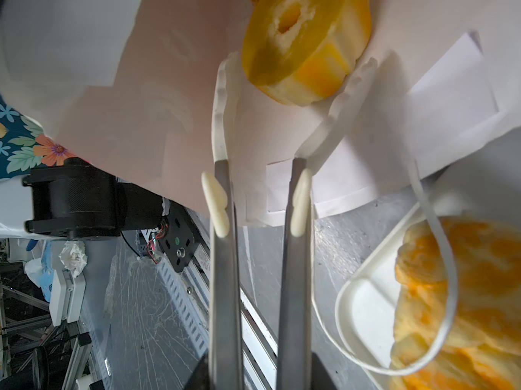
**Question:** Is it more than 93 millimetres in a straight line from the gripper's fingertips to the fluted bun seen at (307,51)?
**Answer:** yep

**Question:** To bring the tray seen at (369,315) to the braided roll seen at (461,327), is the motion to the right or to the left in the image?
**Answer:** right

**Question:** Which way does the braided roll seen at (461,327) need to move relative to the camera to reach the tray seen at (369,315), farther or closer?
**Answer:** farther

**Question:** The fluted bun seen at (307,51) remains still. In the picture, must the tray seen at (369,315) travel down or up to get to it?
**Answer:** up

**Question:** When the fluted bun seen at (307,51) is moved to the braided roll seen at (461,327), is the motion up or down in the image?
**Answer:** down

